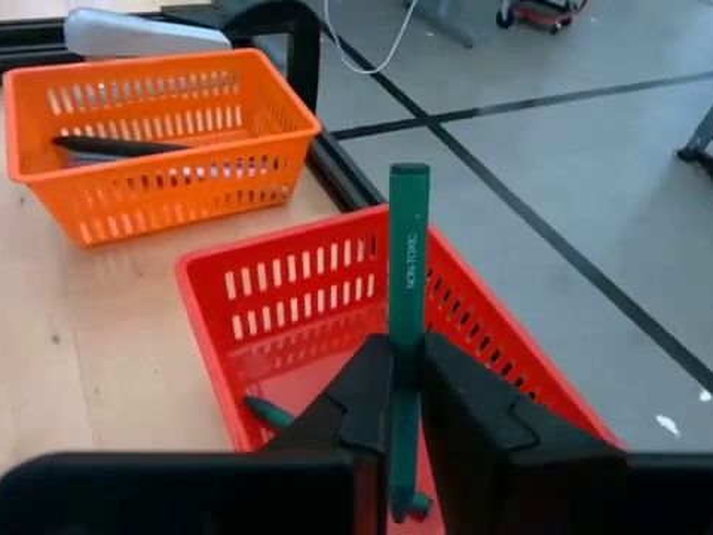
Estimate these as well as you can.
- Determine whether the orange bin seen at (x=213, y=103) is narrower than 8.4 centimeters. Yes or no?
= no
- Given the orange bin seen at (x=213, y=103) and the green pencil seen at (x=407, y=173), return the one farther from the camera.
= orange bin
